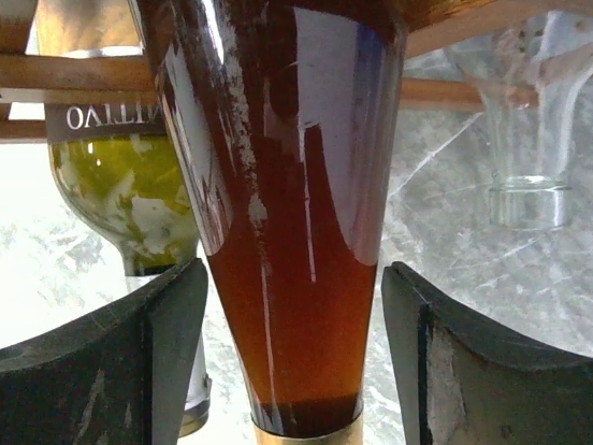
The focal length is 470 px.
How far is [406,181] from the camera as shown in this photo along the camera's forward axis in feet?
0.803

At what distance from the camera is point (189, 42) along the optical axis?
0.090 meters

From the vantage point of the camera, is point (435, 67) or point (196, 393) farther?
point (435, 67)

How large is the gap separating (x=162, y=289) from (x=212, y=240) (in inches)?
0.74

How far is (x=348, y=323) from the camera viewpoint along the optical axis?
0.111 metres

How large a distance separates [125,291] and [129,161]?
0.150 meters

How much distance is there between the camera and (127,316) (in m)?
0.096

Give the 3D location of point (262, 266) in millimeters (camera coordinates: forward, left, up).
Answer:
(102, 7, -9)

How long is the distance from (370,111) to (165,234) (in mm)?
110

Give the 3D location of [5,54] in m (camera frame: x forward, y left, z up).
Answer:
(0.114, 0.071, 0.041)

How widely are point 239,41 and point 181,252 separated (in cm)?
11.7

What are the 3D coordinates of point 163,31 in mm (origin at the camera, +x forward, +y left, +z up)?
(92, 26, 38)

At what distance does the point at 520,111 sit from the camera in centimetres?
17.1

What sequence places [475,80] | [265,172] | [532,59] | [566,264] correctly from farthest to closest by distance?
[566,264] → [475,80] → [532,59] → [265,172]

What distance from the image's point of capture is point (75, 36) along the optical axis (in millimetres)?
155

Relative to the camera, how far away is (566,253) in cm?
22.8

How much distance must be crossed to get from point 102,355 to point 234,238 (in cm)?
3.6

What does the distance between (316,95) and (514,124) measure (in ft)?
0.377

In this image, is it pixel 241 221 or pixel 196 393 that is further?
pixel 196 393

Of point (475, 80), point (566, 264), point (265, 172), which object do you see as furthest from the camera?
point (566, 264)

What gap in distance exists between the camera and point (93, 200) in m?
0.179

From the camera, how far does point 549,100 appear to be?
0.543 feet

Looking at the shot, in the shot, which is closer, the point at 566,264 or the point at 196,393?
the point at 196,393
